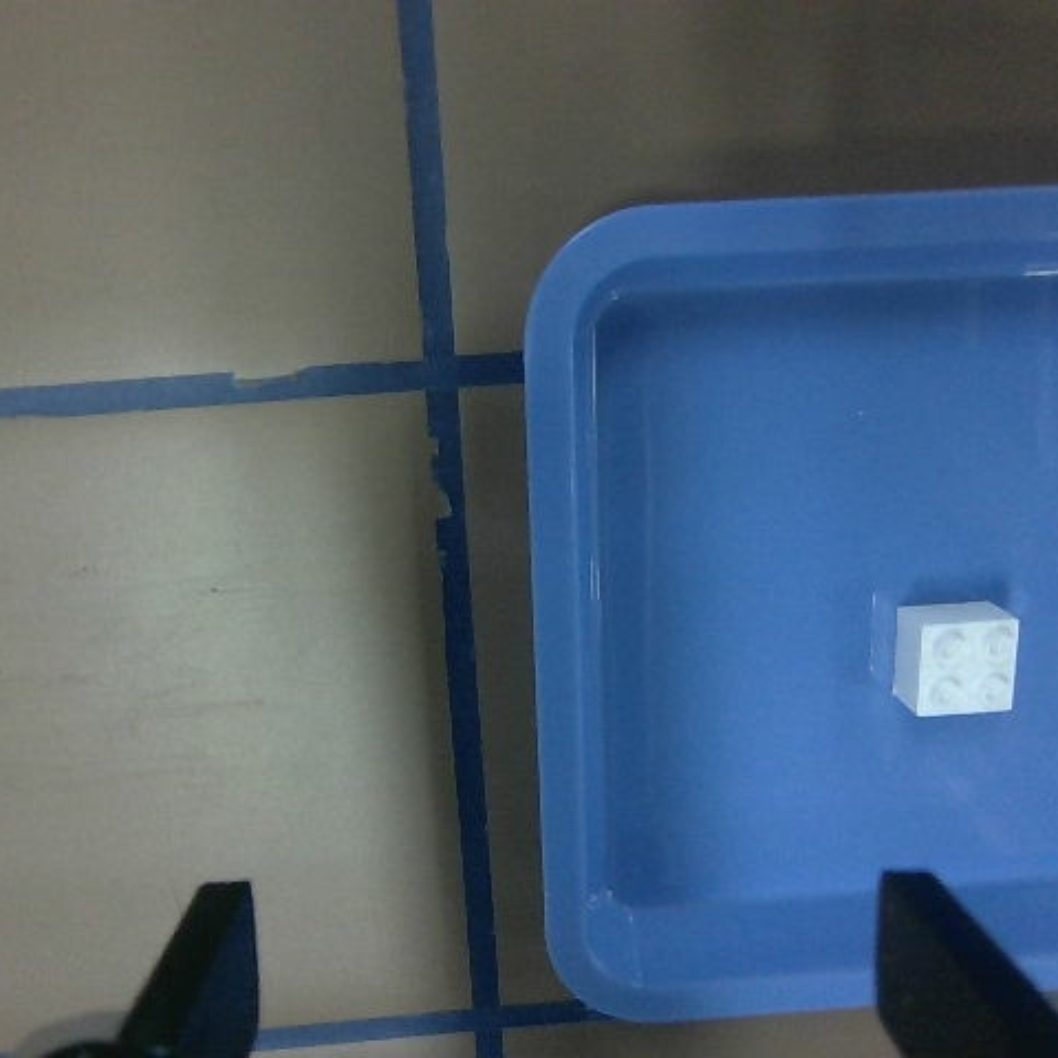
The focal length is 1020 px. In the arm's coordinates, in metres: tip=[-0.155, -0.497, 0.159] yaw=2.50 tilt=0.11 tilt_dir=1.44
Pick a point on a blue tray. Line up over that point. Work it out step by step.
Blue tray: pixel (818, 413)
Going straight down, the gripper lands at: (491, 593)
Offset right in the image ≈ 0.106 m
Offset up in the image ≈ 0.058 m
Image right, in the arm's axes = (cos(yaw), sin(yaw)) = (cos(2.50), sin(2.50)) = (-0.801, 0.598)
Image up, in the arm's axes = (-sin(yaw), cos(yaw)) = (-0.598, -0.801)
Move = offset right · image right + offset up · image up = 0.106 · (-0.801, 0.598) + 0.058 · (-0.598, -0.801) = (-0.120, 0.017) m
Goal = tip + move = (-0.155, -0.497) + (-0.120, 0.017) = (-0.275, -0.480) m
Length of the move = √((-0.120)² + 0.017²) = 0.121 m
Lined up before moving (within 0.02 m)? 0.121 ≥ 0.02, so no
